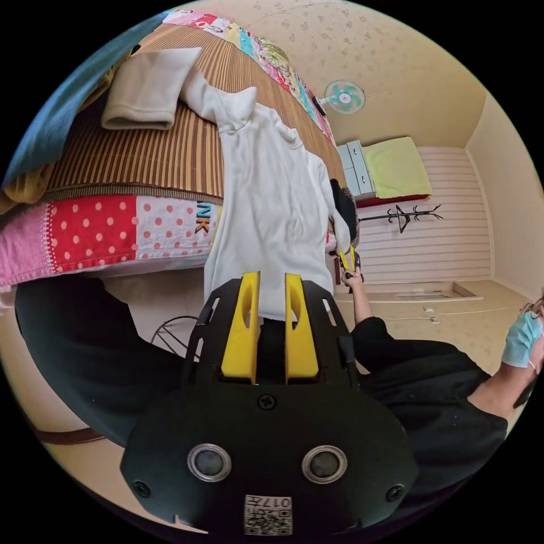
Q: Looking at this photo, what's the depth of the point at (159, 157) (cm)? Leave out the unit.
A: 14.7
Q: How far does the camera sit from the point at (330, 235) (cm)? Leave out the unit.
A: 72.8
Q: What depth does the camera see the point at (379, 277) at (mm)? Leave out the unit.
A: 2376
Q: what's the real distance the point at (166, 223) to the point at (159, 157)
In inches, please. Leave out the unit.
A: 3.9
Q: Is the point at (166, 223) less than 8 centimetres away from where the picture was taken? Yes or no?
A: No.
